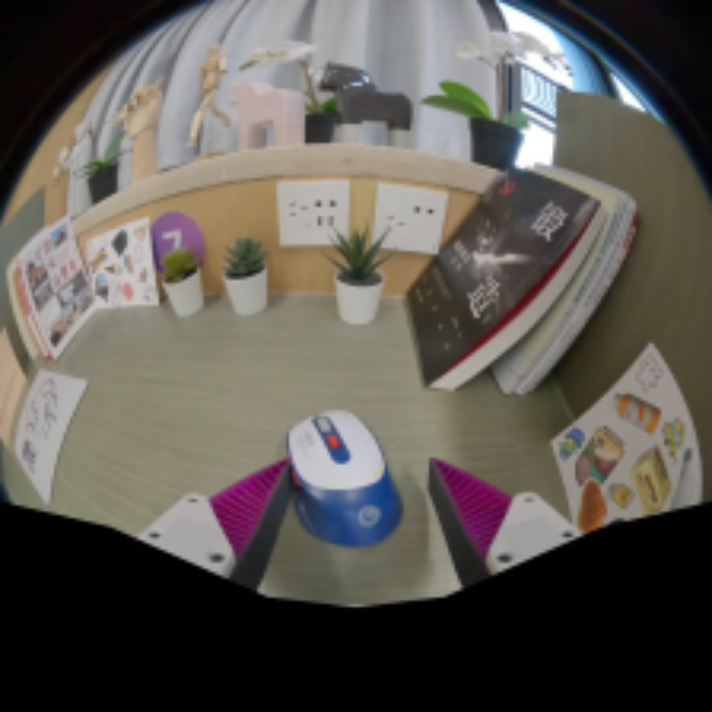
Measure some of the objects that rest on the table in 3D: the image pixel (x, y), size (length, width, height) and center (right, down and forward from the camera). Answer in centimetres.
blue and white mouse: [344, 491], [10.3, 6.6, 3.6], [-1.2, 8.5, 18.1] cm

